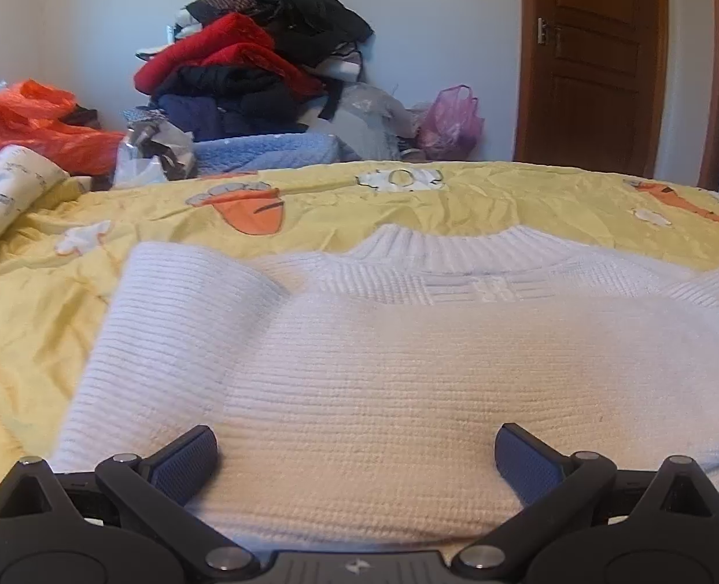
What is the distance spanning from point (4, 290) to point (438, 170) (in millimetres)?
470

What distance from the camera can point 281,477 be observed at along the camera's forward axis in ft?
0.408

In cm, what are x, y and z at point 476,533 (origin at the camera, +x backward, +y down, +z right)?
(-11.1, 7.1, 3.5)

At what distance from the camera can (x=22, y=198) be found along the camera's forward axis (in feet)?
1.194

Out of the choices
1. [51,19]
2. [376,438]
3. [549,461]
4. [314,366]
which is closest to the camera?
[549,461]

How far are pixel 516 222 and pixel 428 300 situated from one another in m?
0.167

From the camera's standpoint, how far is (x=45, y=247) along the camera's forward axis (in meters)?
0.323

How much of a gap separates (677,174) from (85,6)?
134.49 inches

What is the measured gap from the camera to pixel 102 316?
0.239m

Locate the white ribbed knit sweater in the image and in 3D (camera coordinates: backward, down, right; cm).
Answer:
(420, 381), at (-16.9, 3.5, 2.4)

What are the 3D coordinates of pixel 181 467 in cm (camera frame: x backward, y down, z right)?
(-10.6, 4.8, -4.9)

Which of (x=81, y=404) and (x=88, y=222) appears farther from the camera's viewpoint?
(x=88, y=222)

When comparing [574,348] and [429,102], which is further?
[429,102]

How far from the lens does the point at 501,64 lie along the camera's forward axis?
1889mm

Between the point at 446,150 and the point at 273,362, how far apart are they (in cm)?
177.5

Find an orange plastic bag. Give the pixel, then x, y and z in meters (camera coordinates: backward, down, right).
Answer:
(20, 127), at (-0.556, -0.311, -0.600)

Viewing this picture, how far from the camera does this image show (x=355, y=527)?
0.109 metres

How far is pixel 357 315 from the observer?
0.216m

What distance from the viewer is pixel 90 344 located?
21.4 cm
